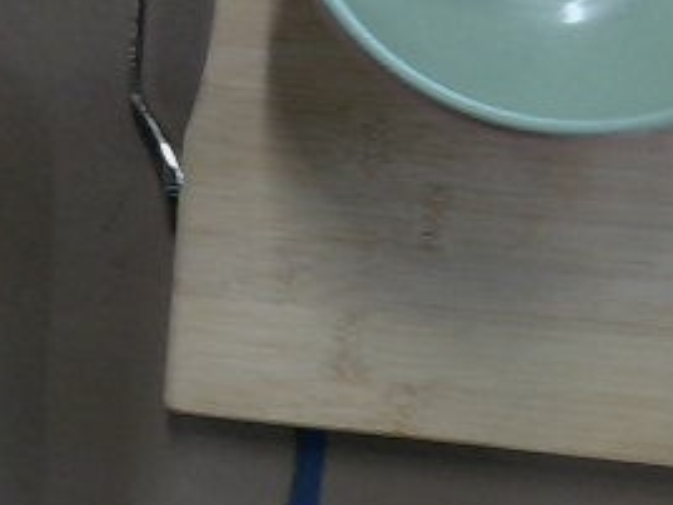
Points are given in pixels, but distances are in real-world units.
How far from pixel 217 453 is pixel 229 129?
9.3cm

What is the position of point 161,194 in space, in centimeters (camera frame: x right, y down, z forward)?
(-5.0, -1.7, 33.3)

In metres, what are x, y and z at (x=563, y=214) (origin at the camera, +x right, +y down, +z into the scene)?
(0.061, -0.010, 0.321)

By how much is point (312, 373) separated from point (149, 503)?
0.206ft

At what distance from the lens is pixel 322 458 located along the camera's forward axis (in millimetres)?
332

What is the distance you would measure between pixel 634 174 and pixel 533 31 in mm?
54

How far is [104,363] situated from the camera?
333mm

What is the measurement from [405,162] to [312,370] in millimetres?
63

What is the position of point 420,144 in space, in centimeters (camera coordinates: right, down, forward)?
(2.3, -2.9, 32.0)

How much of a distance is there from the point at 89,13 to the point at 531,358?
0.158m

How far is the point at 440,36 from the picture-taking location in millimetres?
278

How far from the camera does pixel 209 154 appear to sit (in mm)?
317

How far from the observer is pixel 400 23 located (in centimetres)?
27.4

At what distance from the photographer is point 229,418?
32.3cm

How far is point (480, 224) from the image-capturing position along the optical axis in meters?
0.321

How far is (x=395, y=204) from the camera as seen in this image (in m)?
0.320

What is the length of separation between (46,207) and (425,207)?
10.9cm

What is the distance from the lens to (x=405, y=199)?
32.0 centimetres
